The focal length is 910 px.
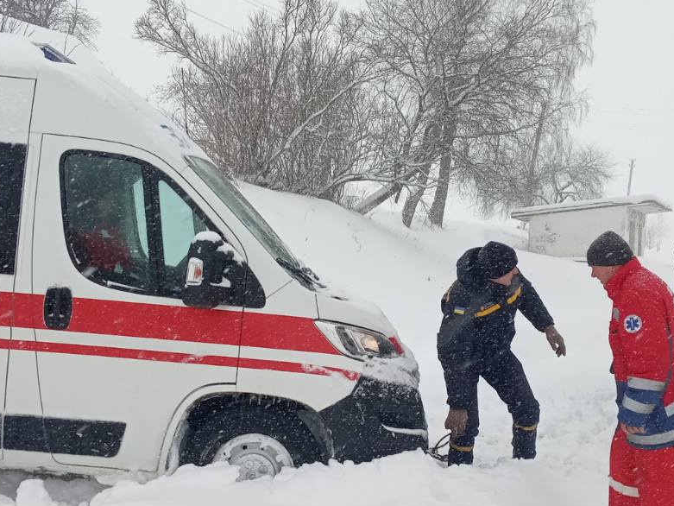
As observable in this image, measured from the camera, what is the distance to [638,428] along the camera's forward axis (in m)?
4.48

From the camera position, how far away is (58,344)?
4.52 metres

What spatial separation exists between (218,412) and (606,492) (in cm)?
260

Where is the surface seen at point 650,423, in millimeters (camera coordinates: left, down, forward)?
(-1540, 839, 4465)

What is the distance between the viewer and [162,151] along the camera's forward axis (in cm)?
475

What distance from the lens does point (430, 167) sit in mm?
21225

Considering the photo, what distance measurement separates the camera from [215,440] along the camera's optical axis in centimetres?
461

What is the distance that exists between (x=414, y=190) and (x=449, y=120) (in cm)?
190

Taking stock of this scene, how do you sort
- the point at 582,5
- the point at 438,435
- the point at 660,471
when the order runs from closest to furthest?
the point at 660,471, the point at 438,435, the point at 582,5

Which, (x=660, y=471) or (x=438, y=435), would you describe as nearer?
(x=660, y=471)

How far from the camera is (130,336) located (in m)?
4.52

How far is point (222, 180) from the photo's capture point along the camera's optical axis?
202 inches

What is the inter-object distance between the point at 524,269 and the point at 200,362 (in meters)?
17.9

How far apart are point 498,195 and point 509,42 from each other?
4167mm

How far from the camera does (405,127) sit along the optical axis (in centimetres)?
2164

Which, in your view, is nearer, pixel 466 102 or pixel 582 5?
pixel 466 102

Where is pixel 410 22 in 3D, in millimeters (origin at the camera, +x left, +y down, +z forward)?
(-1729, -5427, 21706)

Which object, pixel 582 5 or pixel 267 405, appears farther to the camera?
pixel 582 5

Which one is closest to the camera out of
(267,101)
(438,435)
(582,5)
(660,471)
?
(660,471)

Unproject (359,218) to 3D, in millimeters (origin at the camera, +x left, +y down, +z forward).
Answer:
(-492, -750, 20161)

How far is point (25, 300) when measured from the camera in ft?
14.9

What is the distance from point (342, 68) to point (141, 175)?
16.2 meters

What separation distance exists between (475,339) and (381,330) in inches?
52.5
